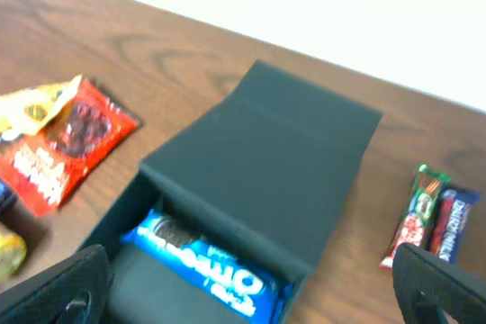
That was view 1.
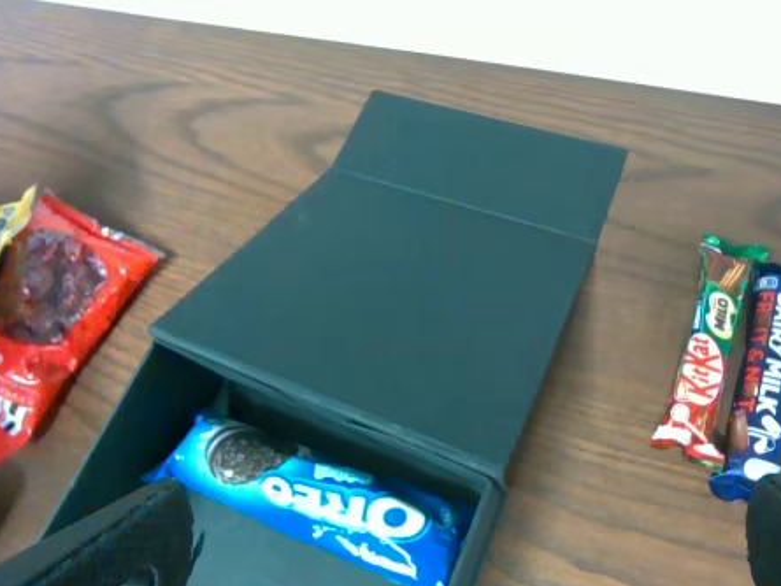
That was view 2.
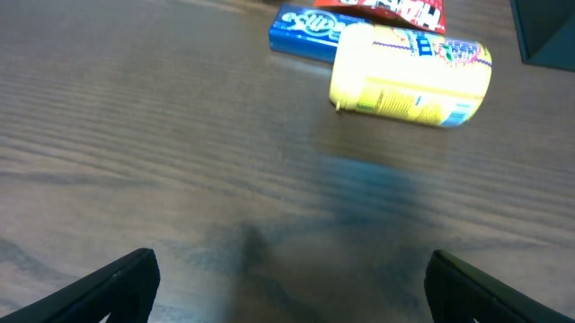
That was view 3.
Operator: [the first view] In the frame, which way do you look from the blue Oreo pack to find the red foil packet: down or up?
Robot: up
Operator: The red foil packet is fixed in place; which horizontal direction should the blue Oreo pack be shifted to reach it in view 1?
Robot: left
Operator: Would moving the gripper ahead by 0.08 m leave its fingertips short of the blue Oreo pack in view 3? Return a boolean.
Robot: True
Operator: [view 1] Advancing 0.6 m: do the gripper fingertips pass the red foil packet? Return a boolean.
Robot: True
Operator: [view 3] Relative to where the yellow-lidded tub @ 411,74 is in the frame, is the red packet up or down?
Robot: up
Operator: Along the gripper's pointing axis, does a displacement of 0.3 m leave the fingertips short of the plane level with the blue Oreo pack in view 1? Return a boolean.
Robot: False
